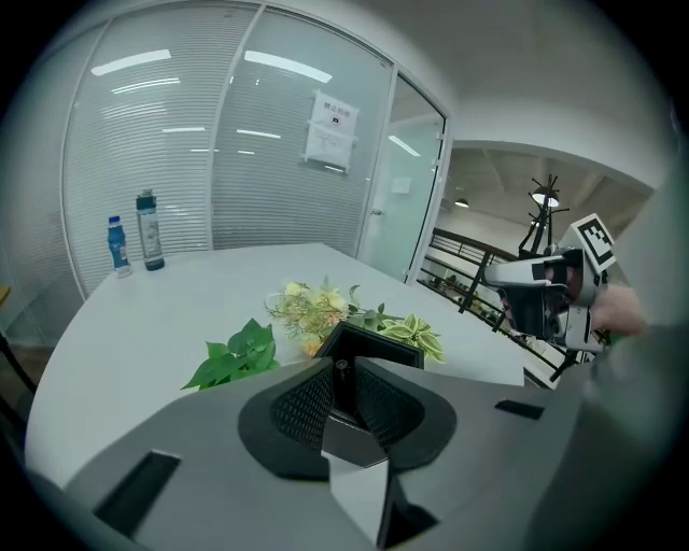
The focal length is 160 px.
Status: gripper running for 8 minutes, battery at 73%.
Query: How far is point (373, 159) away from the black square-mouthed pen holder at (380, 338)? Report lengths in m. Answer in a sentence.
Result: The distance is about 1.378 m.
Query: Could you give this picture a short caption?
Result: Gripper over a white table with flowers and leaves
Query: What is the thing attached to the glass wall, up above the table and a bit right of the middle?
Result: It is a white paper notice with dark printing on it.
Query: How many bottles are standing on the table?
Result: Two bottles
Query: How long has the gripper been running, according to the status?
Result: The gripper has been running for 8 minutes.
